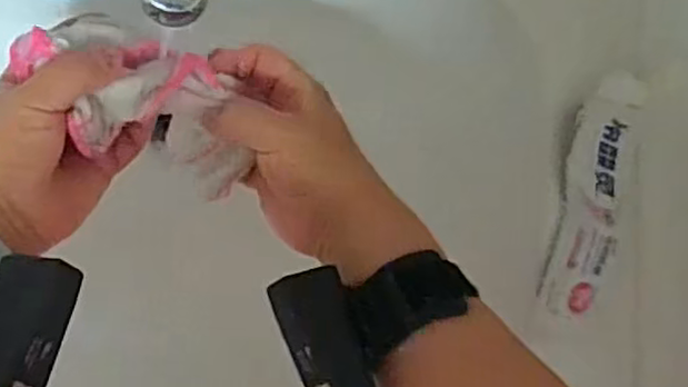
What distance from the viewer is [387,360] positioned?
38.4 cm

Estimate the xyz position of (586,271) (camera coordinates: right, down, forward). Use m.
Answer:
(0.155, 0.050, 0.522)

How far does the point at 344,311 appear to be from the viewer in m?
0.381

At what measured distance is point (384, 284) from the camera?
39.3 centimetres

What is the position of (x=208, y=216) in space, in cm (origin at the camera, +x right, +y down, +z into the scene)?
(-10.5, 1.7, 57.6)

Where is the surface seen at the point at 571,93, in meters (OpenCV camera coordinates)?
(0.147, -0.066, 0.521)

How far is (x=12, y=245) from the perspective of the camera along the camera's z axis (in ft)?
1.165

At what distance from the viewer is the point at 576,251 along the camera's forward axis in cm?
52.2

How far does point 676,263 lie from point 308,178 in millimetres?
281

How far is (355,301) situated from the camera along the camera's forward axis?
0.392 m

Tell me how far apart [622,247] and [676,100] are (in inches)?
4.14

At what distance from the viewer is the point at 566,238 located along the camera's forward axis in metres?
0.525

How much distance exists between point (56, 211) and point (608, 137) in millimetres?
350

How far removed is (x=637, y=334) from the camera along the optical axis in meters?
0.555

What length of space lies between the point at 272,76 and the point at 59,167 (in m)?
0.133

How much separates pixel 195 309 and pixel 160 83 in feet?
0.724

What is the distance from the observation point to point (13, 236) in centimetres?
35.6

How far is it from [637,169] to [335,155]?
0.241 metres
